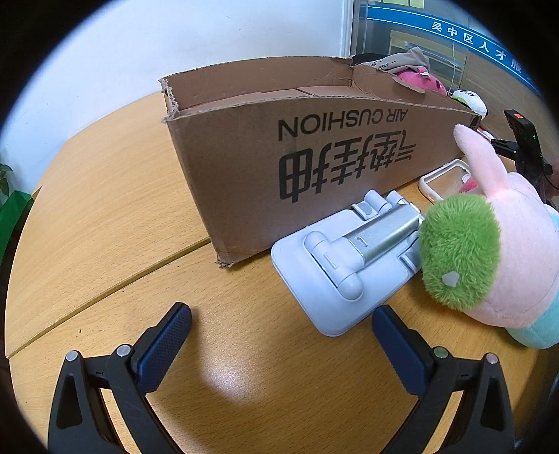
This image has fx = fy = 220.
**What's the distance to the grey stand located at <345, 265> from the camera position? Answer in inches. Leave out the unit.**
4.5

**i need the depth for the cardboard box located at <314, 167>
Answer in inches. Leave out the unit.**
4.0

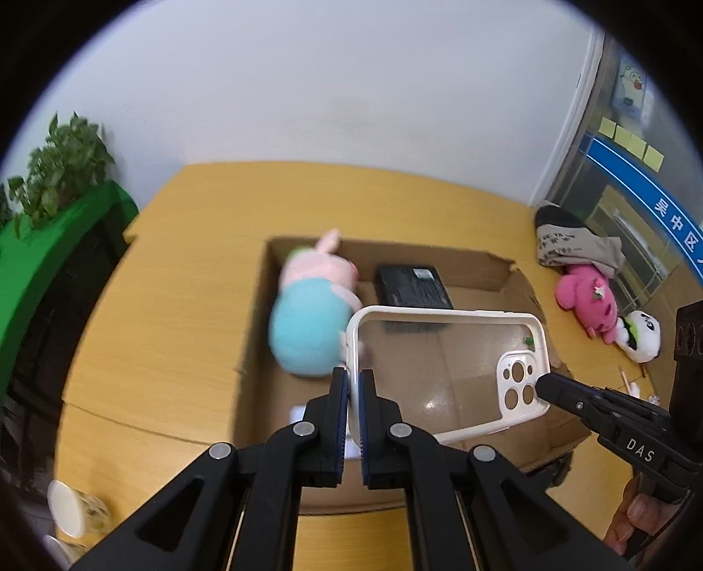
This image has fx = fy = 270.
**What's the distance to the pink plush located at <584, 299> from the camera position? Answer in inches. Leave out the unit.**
17.7

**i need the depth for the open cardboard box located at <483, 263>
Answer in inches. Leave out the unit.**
17.0

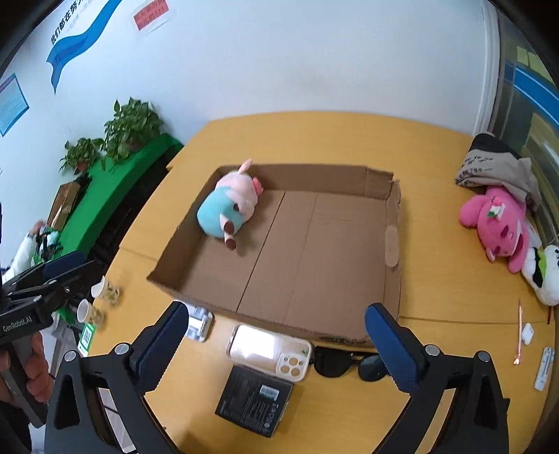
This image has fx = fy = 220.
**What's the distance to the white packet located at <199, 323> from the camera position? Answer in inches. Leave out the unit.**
14.6

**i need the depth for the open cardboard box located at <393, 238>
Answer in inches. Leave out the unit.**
13.3

